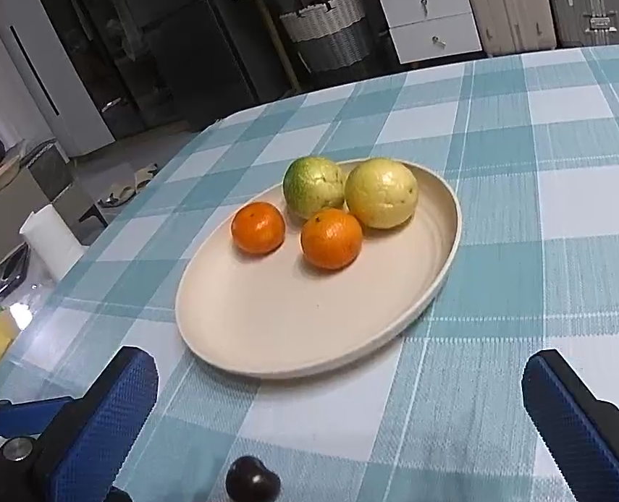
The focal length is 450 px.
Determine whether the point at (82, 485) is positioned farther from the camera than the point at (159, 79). No.
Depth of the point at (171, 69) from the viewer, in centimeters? 216.3
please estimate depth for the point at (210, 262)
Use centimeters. 34.3
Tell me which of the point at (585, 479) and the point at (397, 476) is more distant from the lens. point at (397, 476)
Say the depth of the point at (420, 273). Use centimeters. 26.6
